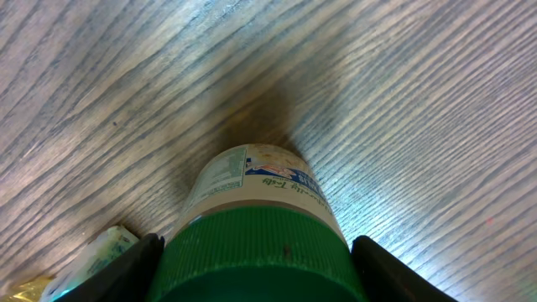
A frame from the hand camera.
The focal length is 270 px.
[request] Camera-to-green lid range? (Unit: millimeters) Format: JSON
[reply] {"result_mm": 63}
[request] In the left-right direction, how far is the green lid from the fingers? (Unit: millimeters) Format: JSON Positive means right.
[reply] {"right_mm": -2}
